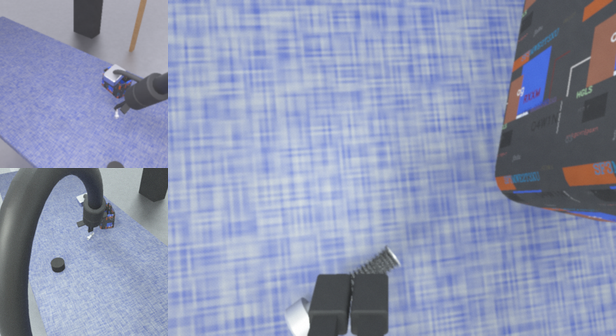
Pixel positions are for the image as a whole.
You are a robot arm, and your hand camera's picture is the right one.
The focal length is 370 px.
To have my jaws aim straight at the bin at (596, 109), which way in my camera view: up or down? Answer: up
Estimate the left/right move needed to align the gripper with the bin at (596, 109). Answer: 68 mm right
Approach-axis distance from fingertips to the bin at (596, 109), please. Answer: approximately 7 mm
